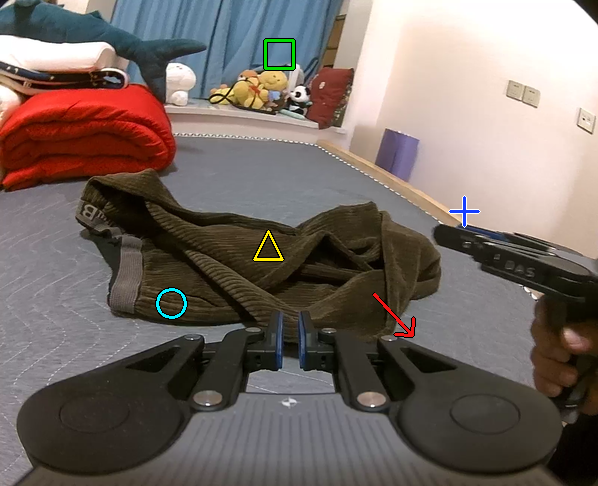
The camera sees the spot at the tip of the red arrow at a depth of 15.8 in.
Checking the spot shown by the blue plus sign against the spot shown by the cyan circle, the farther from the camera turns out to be the spot shown by the blue plus sign.
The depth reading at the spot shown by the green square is 66.3 in.
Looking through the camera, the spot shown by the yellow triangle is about 18.0 in away.
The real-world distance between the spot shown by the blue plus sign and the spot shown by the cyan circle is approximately 49.3 in.
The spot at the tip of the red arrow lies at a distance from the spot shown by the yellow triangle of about 10.9 in.
